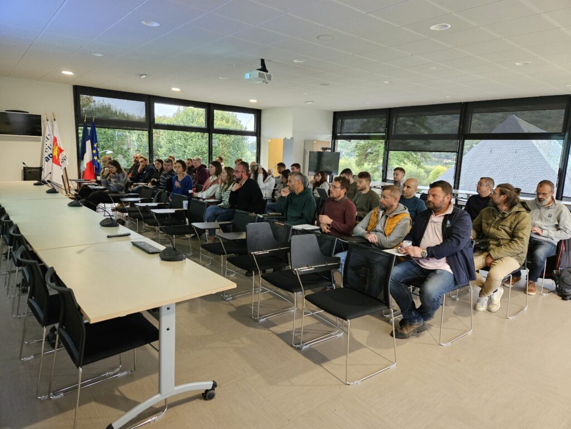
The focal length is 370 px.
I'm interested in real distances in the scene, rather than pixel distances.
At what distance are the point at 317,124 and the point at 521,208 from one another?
9430mm

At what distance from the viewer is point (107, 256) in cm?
285

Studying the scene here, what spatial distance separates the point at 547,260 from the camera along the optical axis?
4.80 m

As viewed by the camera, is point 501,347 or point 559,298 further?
point 559,298

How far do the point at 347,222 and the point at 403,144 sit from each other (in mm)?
7930

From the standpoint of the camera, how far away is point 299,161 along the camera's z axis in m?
12.6

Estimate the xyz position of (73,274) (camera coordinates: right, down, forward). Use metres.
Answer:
(-1.40, 0.40, 2.42)

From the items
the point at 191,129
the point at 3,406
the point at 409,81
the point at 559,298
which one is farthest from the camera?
the point at 191,129

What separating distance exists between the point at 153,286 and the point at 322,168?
34.7 ft

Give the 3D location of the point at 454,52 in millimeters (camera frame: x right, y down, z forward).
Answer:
(2478, -2379, 5398)

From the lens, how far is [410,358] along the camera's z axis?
302 cm

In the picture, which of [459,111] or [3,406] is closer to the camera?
[3,406]

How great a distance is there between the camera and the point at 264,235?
384 centimetres

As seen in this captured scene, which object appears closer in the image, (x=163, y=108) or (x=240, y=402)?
(x=240, y=402)

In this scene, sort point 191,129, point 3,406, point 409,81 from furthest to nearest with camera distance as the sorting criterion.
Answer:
point 191,129, point 409,81, point 3,406

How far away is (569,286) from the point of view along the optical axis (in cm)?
446

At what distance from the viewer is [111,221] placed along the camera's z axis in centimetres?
387

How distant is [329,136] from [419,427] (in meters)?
11.8

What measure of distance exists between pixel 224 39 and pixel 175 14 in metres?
1.01

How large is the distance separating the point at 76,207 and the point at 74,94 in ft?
20.0

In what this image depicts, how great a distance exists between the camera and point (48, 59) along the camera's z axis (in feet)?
22.4

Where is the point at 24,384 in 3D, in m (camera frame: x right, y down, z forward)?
(-1.76, 1.14, 2.49)

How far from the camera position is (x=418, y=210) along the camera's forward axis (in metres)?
4.93
